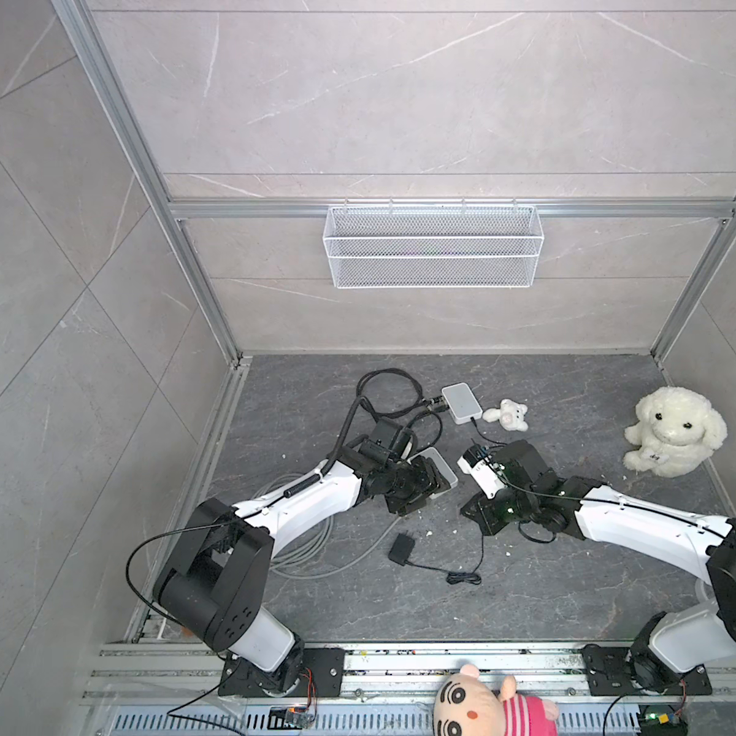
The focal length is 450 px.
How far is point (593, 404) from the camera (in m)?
1.127
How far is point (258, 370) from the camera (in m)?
1.204
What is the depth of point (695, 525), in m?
0.497
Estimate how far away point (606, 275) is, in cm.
109.0
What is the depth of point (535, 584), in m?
0.846
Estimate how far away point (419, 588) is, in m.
0.841
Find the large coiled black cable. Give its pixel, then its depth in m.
(374, 373), 1.187 m
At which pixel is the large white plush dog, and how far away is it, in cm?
(674, 433), 86.9 cm
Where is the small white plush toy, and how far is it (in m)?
(509, 414), 1.052 m
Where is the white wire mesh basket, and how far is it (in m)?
(432, 252), 0.963 m
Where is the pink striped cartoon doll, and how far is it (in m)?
(471, 700), 0.659 m
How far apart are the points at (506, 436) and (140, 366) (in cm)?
79.1
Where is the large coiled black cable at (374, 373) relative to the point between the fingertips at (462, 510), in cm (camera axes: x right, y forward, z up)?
-20.8, 33.2, 27.6
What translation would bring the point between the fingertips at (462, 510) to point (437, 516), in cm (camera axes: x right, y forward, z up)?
-4.8, 7.7, -3.3
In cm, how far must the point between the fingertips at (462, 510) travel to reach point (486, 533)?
10.5
